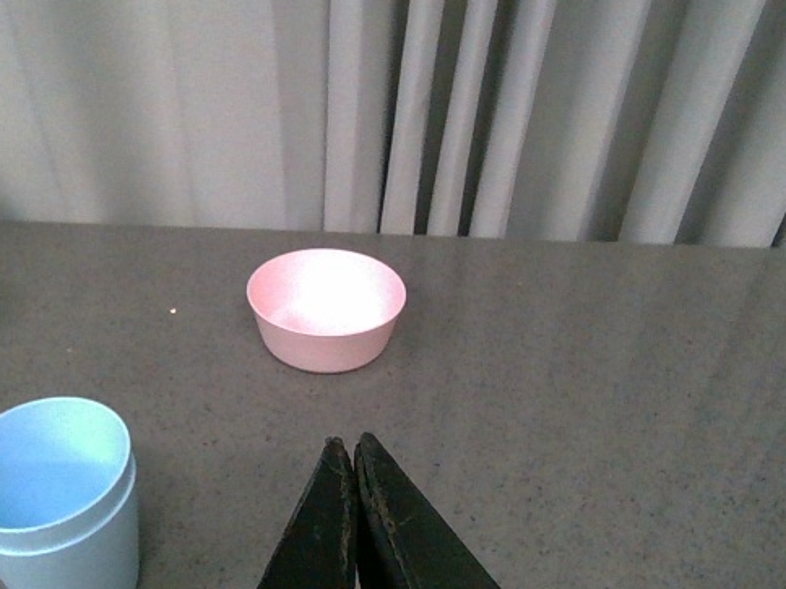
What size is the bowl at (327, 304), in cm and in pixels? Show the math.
Actual size ≈ 11.1 cm
Edge pixels: (254, 310), (400, 310)
Size in pixels = 400 - 254 = 146 px
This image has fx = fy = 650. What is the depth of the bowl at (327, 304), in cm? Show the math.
Depth = focal length · actual size / size in pixels = 650 · 11.1 / 146 = 49.4 cm
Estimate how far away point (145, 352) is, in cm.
50.1
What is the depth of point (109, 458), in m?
0.318
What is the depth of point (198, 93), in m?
0.609
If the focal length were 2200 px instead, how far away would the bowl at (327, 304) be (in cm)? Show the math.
Depth = focal length · actual size / size in pixels = 2200 · 11.1 / 146 = 167.3 cm
